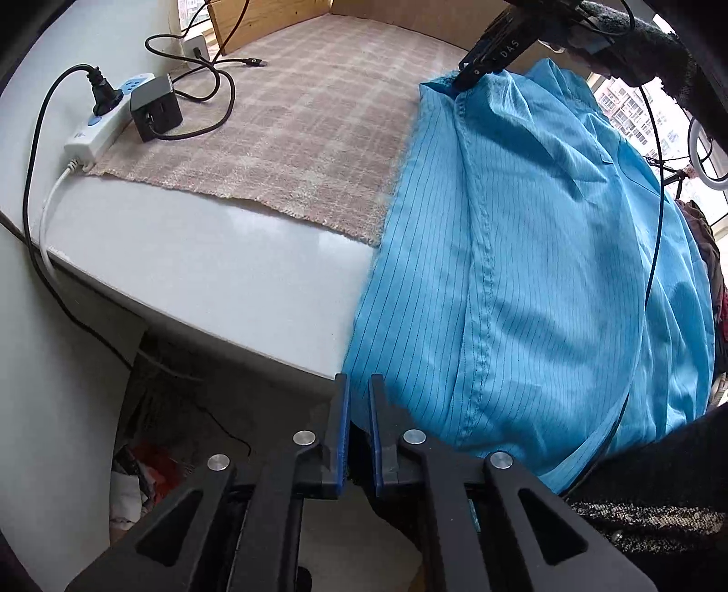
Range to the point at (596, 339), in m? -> approximately 0.148 meters
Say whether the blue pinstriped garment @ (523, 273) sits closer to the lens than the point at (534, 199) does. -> yes
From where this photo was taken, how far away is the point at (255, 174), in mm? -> approximately 146 millimeters
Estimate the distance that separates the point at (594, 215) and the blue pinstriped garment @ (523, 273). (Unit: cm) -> approximately 14.9 centimeters
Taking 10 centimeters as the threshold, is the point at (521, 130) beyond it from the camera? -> yes
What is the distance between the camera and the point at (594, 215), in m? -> approximately 0.189 meters
